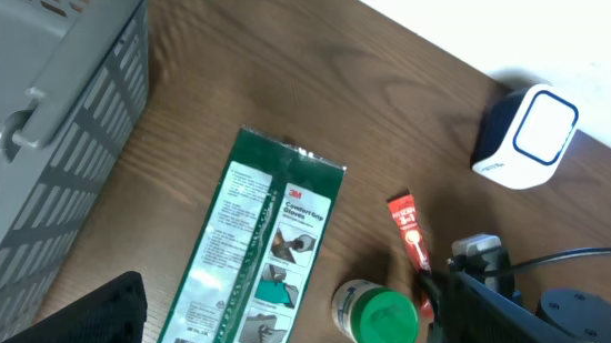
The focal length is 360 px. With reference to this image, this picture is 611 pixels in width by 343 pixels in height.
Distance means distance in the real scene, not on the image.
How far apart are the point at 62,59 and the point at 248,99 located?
12.21 inches

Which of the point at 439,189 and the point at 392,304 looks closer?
the point at 392,304

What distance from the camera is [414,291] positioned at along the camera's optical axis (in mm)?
469

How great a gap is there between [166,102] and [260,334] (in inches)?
11.13

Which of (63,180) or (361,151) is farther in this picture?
(361,151)

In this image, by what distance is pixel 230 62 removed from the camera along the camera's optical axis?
0.44 metres

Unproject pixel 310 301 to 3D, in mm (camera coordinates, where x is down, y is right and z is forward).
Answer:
(153, 5, 429)

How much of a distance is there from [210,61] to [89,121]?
24.3 cm

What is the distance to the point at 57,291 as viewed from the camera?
1.172 feet

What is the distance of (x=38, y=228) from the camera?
213mm

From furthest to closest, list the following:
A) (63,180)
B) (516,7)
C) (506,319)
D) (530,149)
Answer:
(530,149)
(516,7)
(63,180)
(506,319)

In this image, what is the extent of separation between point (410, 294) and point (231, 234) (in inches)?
9.50

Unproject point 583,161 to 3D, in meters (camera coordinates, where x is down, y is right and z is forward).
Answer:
(-0.016, 0.442, 0.584)

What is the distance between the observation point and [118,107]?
0.878 feet

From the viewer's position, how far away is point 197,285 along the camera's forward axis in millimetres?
387

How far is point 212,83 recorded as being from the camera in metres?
0.43

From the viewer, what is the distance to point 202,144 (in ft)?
1.37

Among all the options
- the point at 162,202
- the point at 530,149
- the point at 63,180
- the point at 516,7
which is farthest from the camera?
the point at 530,149

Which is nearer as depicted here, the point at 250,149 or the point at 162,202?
the point at 162,202

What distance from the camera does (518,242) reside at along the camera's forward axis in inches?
20.71

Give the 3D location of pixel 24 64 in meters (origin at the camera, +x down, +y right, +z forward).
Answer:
(-0.110, -0.289, 0.355)

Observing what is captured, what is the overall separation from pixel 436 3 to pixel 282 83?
225mm

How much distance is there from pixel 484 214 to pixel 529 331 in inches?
19.69
